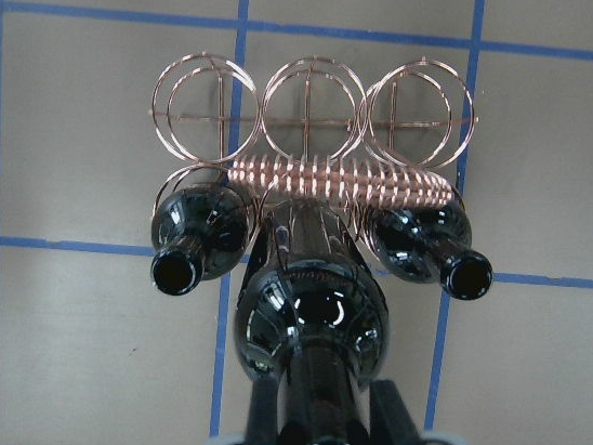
<question>From the viewpoint of this shot, is the basket at (348, 180) under 0.6 m away? Return JSON.</question>
<answer>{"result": true}</answer>
<question>How far back from the lens is the spot at (29, 345)? [m] Return JSON.</question>
<answer>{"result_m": 0.534}</answer>
<question>Camera-to-spot at (462, 190) range? [m] Return JSON.</question>
<answer>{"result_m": 0.524}</answer>
<question>Find the depth of the spot at (259, 406). [m] Return JSON.</question>
<answer>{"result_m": 0.140}</answer>
<question>For this image, is the camera closer to the spot at (297, 303) or not, when compared with the spot at (216, 319)? Return JSON.</question>
<answer>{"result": true}</answer>
<question>Give me the direct distance from the spot at (462, 190) to the basket at (348, 180). [m] Return JSON.</question>
<answer>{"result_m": 0.230}</answer>
<question>From the viewpoint of this shot, is the spot at (56, 275) under 0.2 m away? Return JSON.</question>
<answer>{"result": false}</answer>
<question>How far is the spot at (218, 353) to the spot at (297, 303)? [m] Return JSON.</question>
<answer>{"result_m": 0.363}</answer>
